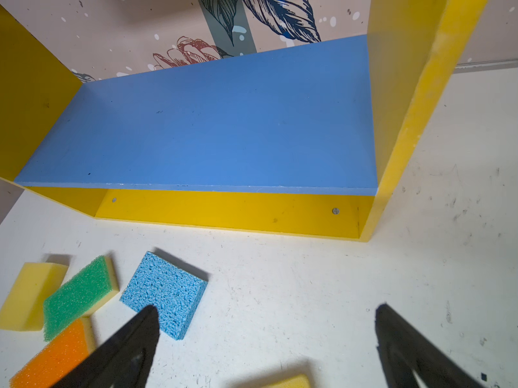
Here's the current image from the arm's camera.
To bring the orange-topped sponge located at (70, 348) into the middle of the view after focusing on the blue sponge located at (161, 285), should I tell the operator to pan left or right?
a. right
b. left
b.

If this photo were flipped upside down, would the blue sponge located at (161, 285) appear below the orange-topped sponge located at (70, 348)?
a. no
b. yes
b.

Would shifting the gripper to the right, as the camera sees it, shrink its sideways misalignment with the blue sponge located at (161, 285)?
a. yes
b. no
b.

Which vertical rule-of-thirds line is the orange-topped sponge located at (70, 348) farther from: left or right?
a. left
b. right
b.

